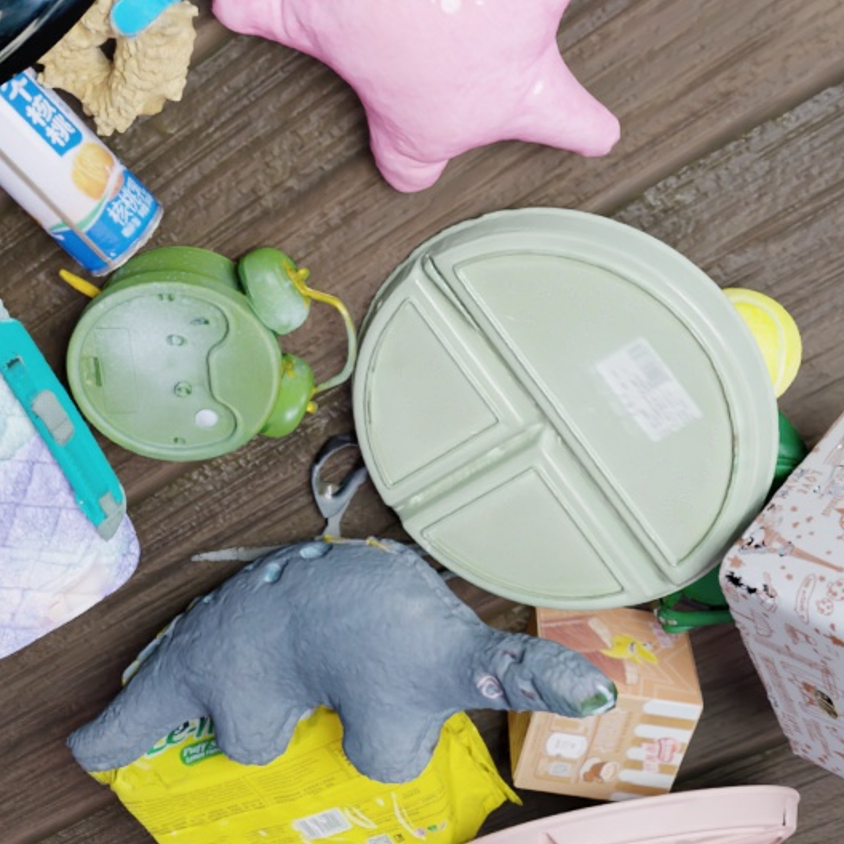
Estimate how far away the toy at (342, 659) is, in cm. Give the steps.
Opposite edges: (126, 679), (616, 700)
True size ≈ 28.4 cm
Size in the image = √((616 − 126)² + (700 − 679)²) = 490 px
Focal length ≈ 1470 px
Distance = focal length × true size ÷ size in the image = 1470 × 28.4 ÷ 490 = 85.2 cm
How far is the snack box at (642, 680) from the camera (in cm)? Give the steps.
Opposite edges: (507, 715), (701, 715)
True size ≈ 12.0 cm
Size in the image = 701 − 507 = 194 px
Distance = focal length × true size ÷ size in the image = 1470 × 12.0 ÷ 194 = 90.9 cm
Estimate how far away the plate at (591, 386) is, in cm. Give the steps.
Opposite edges: (352, 407), (777, 407)
True size ≈ 22.5 cm
Size in the image = 777 − 352 = 425 px
Distance = focal length × true size ÷ size in the image = 1470 × 22.5 ÷ 425 = 77.8 cm
